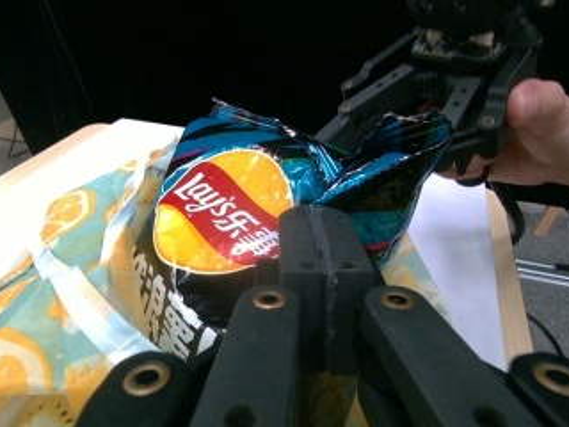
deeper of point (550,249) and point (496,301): Point (550,249).
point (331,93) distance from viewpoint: 1.2 meters.
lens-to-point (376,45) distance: 1.1 meters.
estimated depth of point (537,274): 1.3 meters.
